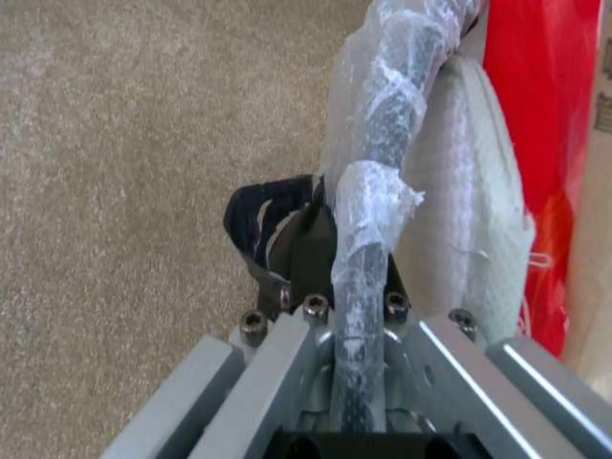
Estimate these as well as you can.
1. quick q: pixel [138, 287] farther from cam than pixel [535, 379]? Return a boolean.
true
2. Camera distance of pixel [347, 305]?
10.1 cm from the camera.
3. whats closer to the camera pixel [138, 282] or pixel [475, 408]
It looks like pixel [475, 408] is nearer.
